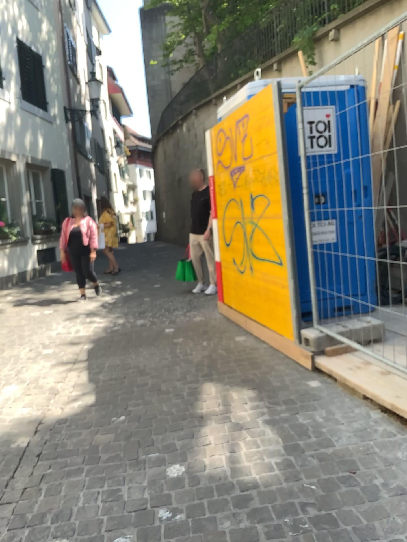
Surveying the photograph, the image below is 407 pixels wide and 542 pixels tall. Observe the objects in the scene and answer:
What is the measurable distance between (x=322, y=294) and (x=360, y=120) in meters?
1.69

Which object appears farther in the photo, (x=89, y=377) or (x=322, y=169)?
(x=322, y=169)

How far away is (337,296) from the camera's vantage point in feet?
14.6

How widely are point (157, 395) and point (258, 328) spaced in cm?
145

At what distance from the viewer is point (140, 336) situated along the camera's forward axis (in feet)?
15.5

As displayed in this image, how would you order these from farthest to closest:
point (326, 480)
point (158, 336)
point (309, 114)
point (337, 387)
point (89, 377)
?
point (158, 336)
point (309, 114)
point (89, 377)
point (337, 387)
point (326, 480)

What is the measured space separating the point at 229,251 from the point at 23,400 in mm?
2518

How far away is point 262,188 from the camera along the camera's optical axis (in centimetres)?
387

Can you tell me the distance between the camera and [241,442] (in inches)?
97.3

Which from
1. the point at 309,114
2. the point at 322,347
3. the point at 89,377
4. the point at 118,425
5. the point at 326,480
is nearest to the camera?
the point at 326,480

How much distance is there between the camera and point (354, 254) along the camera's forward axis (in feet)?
14.5

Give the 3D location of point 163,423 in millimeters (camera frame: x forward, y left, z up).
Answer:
(2787, 253, -949)

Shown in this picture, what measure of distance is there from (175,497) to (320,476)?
670 mm

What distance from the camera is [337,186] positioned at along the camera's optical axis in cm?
431

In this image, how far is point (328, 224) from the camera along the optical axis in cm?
435

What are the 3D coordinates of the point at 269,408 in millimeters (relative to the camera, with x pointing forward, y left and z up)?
(2834, -406, -872)

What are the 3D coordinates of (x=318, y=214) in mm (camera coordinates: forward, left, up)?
(4316, -1083, 530)

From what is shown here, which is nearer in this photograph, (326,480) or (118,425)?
(326,480)

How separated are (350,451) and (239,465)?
56 centimetres

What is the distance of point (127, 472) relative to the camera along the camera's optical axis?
230cm

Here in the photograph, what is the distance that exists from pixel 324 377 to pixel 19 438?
2056 millimetres

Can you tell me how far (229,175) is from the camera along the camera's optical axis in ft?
15.2

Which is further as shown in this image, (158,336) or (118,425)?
(158,336)
